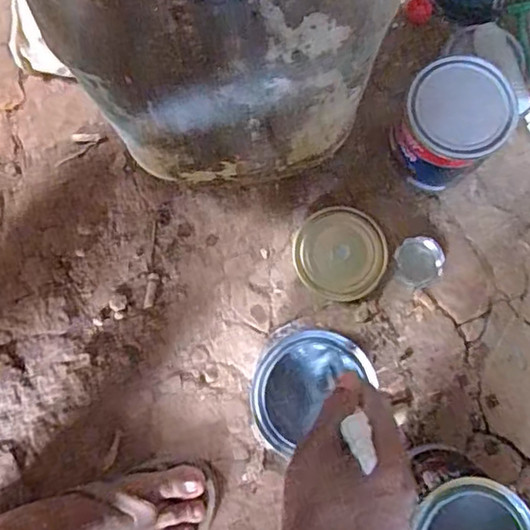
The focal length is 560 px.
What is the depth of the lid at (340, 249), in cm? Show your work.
Endpoints: (292, 254), (389, 254)
Physical size ≈ 10.8 cm
Apparent size = 389 - 292 = 97 px
Distance from the camera = focal length × physical size / apparent size = 560 × 10.8 / 97 = 62.4 cm
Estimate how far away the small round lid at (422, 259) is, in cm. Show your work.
Endpoints: (419, 236), (419, 289)
Physical size ≈ 5.9 cm
Apparent size = 289 - 236 = 53 px
Distance from the camera = focal length × physical size / apparent size = 560 × 5.9 / 53 = 62.3 cm
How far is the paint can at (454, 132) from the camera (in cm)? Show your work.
Endpoints: (399, 162), (503, 74)
Physical size ≈ 14.4 cm
Apparent size = √((503 - 399)² + (162 - 74)²) = 136 px
Distance from the camera = focal length × physical size / apparent size = 560 × 14.4 / 136 = 59.3 cm
